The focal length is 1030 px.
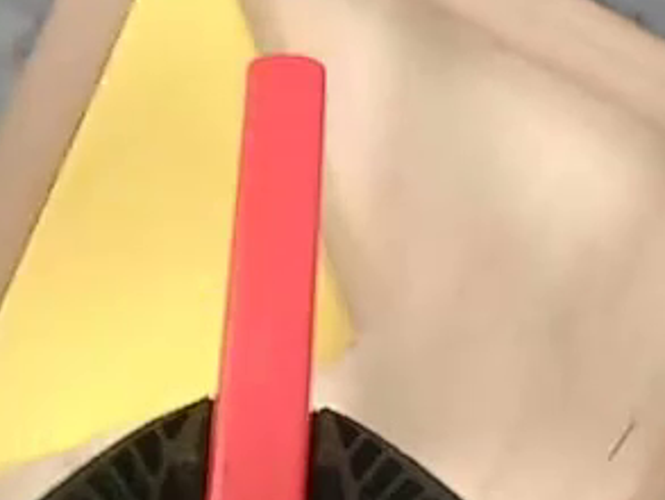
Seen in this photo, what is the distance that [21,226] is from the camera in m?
0.15

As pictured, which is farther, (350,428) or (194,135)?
(194,135)

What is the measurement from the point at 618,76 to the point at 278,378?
0.07 meters

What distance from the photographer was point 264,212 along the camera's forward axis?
0.12 metres

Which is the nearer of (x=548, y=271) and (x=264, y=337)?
(x=264, y=337)

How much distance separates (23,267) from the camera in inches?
6.00

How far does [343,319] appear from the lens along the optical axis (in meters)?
0.15

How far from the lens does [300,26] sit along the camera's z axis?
0.497ft

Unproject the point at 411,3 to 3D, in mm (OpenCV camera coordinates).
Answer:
(11, -35, 148)

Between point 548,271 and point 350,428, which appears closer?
point 350,428

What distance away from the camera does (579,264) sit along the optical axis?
160 millimetres

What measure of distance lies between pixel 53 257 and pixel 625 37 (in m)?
0.09

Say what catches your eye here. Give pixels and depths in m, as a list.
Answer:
- yellow triangle (139, 232): 0.151 m
- square wooden tray (536, 23): 0.146 m

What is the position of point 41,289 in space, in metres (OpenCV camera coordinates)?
(-0.044, 0.006, 0.153)

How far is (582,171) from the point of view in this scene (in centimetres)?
15.7

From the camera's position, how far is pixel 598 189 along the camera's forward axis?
0.16 m

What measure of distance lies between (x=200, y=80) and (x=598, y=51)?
5.6 centimetres
